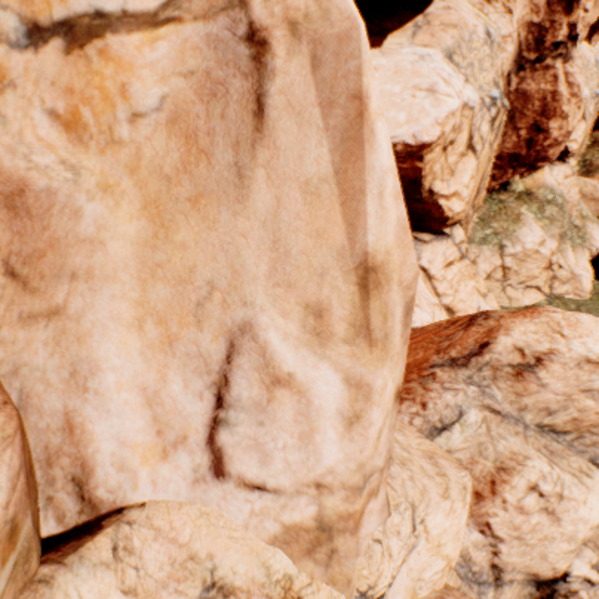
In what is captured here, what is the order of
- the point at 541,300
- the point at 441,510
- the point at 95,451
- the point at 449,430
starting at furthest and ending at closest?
the point at 541,300, the point at 449,430, the point at 441,510, the point at 95,451

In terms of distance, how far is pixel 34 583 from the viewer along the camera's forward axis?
281 centimetres

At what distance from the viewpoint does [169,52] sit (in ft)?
11.7

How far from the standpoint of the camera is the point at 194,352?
11.2 feet

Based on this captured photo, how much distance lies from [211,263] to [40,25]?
2493 mm

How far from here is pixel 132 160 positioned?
352 centimetres

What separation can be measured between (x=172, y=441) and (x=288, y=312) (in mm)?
1275

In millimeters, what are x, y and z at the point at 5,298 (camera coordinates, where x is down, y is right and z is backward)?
(-5, -2483, -3839)

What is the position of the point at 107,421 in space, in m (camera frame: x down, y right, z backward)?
(0.92, -1.45, -3.48)

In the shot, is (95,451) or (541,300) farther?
(541,300)

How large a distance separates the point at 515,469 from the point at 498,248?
12524 millimetres

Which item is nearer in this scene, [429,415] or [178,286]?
[178,286]

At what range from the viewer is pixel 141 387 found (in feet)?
11.3

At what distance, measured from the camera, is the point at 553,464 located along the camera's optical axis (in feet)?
25.9

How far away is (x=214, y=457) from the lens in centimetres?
340

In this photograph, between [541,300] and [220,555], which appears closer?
[220,555]

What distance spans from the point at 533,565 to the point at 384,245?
7311 millimetres

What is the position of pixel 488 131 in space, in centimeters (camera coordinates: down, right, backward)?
(-427, 475, -1233)

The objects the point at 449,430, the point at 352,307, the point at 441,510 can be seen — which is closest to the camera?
the point at 352,307

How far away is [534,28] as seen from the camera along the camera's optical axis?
16159 millimetres

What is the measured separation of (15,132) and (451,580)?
822 centimetres

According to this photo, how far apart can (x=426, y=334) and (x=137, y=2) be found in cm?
804

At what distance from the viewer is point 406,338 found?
11.5 feet
